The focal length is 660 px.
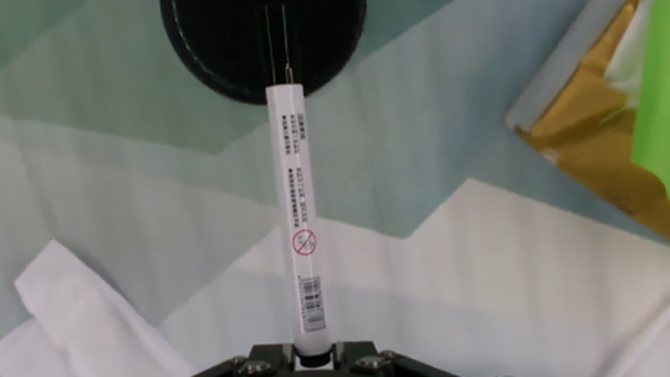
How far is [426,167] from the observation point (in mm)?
401

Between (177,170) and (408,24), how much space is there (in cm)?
16.4

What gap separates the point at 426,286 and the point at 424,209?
0.164ft

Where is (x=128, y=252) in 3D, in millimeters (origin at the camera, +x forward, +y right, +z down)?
(422, -132, 41)

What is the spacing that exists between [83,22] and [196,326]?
7.91 inches

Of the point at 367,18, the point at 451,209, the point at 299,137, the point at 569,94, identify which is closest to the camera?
the point at 299,137

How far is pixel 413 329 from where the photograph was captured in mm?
428

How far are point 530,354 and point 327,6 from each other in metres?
0.259

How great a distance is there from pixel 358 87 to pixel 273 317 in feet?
0.516

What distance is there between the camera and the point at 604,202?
15.83 inches

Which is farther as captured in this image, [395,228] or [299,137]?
[395,228]

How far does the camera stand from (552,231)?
40.7 cm

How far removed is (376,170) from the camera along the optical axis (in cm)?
40.2

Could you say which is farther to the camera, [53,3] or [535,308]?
[535,308]

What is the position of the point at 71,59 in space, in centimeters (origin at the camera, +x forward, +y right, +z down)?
(39.2, -15.7, -7.6)

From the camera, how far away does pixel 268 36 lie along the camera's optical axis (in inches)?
6.61

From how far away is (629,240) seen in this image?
1.335ft

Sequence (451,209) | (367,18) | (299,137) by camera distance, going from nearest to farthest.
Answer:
1. (299,137)
2. (367,18)
3. (451,209)

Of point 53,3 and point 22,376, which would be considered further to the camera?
point 22,376

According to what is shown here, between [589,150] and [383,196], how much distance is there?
12.1 cm

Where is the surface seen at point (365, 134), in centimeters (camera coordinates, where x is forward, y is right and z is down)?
(39.7, 1.8, -3.2)

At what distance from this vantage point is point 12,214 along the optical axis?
41.8cm

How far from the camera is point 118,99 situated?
397 millimetres
